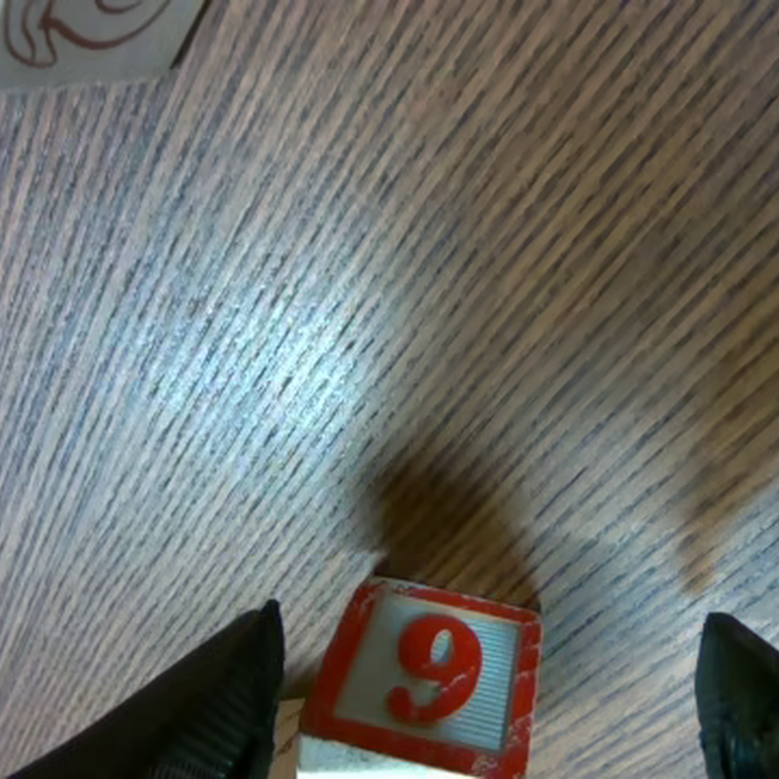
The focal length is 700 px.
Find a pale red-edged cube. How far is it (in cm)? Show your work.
Pixel: (420, 702)
Endpoints: (322, 675), (533, 697)
Size in the image = √((533 - 322)² + (697 - 675)²) = 212 px
Actual size ≈ 2.8 cm
Distance from the camera = focal length · actual size / size in the image = 700 · 2.8 / 212 = 9.2 cm
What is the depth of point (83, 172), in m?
0.090
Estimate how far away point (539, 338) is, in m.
0.089
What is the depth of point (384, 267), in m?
0.088
